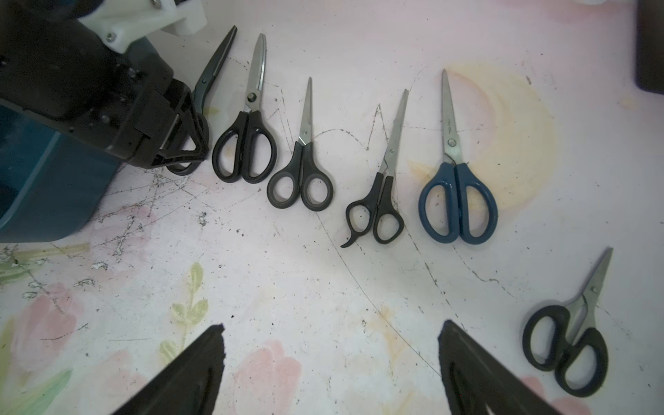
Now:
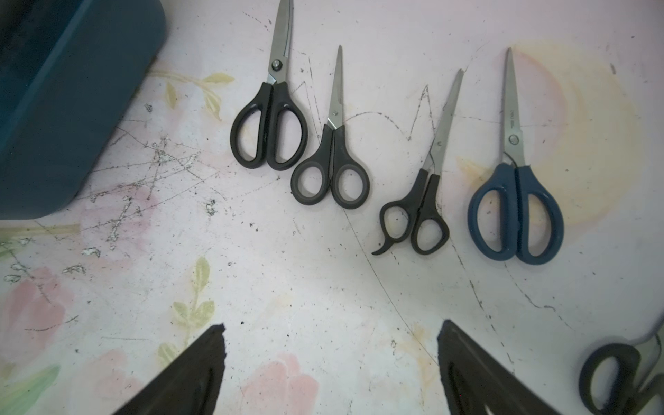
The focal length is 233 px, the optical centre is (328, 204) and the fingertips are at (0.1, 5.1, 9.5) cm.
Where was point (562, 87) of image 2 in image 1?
[489, 97]
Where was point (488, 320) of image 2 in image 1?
[443, 296]
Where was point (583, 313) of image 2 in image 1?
[522, 282]
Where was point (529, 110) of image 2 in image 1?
[464, 118]
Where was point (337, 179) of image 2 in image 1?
[306, 186]
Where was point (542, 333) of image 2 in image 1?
[489, 303]
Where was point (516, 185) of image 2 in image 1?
[455, 180]
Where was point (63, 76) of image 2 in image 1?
[80, 119]
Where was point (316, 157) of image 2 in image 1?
[288, 168]
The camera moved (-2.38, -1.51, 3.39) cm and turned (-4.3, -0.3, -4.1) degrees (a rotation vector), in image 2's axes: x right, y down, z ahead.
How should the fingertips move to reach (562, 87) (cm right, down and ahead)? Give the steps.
Same point in image 1: (489, 97)
Lens distortion: small
Corrected for the turn = (489, 97) rotated by (4.3, 0.3, 4.1) degrees = (505, 87)
Shift in x = 505 − 562 = -57 px
Pixels from centre = 505 − 328 = 177 px
Depth = (focal length × move right − pixels from centre × move ahead) ÷ shift = (233 × (-2.38) − 177 × 3.39) ÷ (-57) = (-554.54 − 600.03) ÷ (-57) = -1154.57 ÷ (-57) = 20.3 cm
Right of the camera ≈ 20.5 cm
Down from the camera ≈ -9.6 cm
Offset = (right, down, depth) − fingertips = (20.5, -9.6, 20.3) − (0.1, 5.1, 9.5) = (20.4, -14.7, 10.8) cm
Between the fingers? no
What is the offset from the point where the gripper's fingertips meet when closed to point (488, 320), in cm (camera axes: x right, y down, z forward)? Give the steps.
Same point in image 1: (443, 296)
Lens distortion: small
Corrected for the turn = (443, 296) rotated by (4.3, 0.3, 4.1) degrees = (435, 284)
Shift in x = 435 − 488 = -53 px
Pixels from centre = 435 − 328 = 107 px
Depth = (focal length × move right − pixels from centre × move ahead) ÷ shift = (233 × (-2.38) − 107 × 3.39) ÷ (-53) = (-554.54 − 362.73) ÷ (-53) = -917.27 ÷ (-53) = 17.3 cm
Right of the camera ≈ 11.9 cm
Down from the camera ≈ 8.1 cm
Offset = (right, down, depth) − fingertips = (11.9, 8.1, 17.3) − (0.1, 5.1, 9.5) = (11.8, 3.0, 7.8) cm
Between the fingers? no
